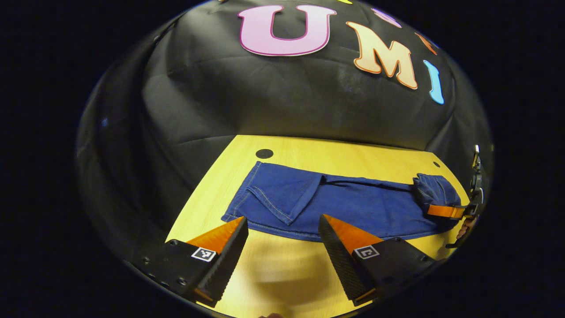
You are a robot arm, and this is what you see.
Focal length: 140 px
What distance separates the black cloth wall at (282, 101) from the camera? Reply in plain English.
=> In this image, the depth of the black cloth wall at (282, 101) is roughly 30.9 centimetres.
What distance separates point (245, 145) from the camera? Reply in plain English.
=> In this image, the depth of point (245, 145) is roughly 39.4 centimetres.
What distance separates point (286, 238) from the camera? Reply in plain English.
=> In this image, the depth of point (286, 238) is roughly 17.9 centimetres.
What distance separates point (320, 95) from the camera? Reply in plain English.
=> In this image, the depth of point (320, 95) is roughly 28.9 centimetres.
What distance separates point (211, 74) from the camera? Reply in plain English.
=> In this image, the depth of point (211, 74) is roughly 25.6 centimetres.
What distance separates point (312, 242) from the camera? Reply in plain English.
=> In this image, the depth of point (312, 242) is roughly 17.1 centimetres.
